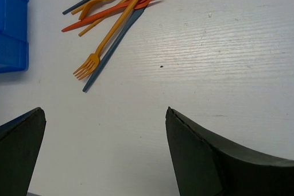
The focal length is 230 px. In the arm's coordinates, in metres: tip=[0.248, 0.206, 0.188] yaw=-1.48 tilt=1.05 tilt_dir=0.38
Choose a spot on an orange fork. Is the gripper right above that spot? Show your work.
Orange fork: pixel (102, 42)
Spot straight below the gripper: (168, 112)
Error right in the picture ≈ -0.095 m
Error up in the picture ≈ 0.105 m
Picture right, in the arm's axes = (cos(yaw), sin(yaw)) = (cos(-1.48), sin(-1.48)) = (0.091, -0.996)
Picture up, in the arm's axes = (-sin(yaw), cos(yaw)) = (0.996, 0.091)
Move = error right · picture right + error up · picture up = -0.095 · (0.091, -0.996) + 0.105 · (0.996, 0.091) = (0.096, 0.104) m
Goal = tip + move = (0.248, 0.206) + (0.096, 0.104) = (0.344, 0.310) m
Distance to move = √(0.096² + 0.104²) = 0.142 m
Lined up (within 0.02 m)? 0.142 ≥ 0.02, so no
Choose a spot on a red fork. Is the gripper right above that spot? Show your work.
Red fork: pixel (114, 10)
Spot straight below the gripper: (168, 112)
Error right in the picture ≈ -0.076 m
Error up in the picture ≈ 0.154 m
Picture right, in the arm's axes = (cos(yaw), sin(yaw)) = (cos(-1.48), sin(-1.48)) = (0.091, -0.996)
Picture up, in the arm's axes = (-sin(yaw), cos(yaw)) = (0.996, 0.091)
Move = error right · picture right + error up · picture up = -0.076 · (0.091, -0.996) + 0.154 · (0.996, 0.091) = (0.146, 0.090) m
Goal = tip + move = (0.248, 0.206) + (0.146, 0.090) = (0.394, 0.296) m
Distance to move = √(0.146² + 0.090²) = 0.172 m
Lined up (within 0.02 m)? 0.172 ≥ 0.02, so no
